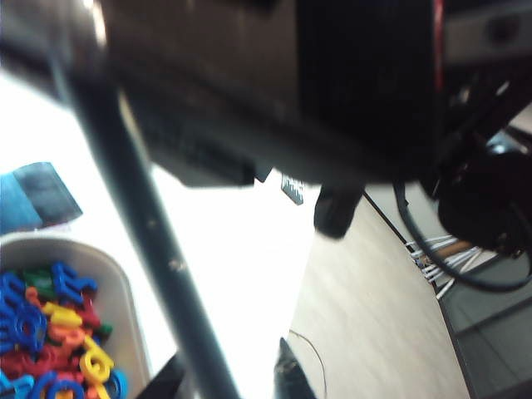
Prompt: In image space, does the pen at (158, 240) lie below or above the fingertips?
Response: In the frame, the pen at (158, 240) is above the fingertips.

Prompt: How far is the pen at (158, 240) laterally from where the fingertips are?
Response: That's 1.0 cm left.

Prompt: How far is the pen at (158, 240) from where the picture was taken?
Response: About 6.5 cm from the camera.

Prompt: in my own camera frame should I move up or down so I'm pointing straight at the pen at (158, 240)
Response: Up, in its own frame.

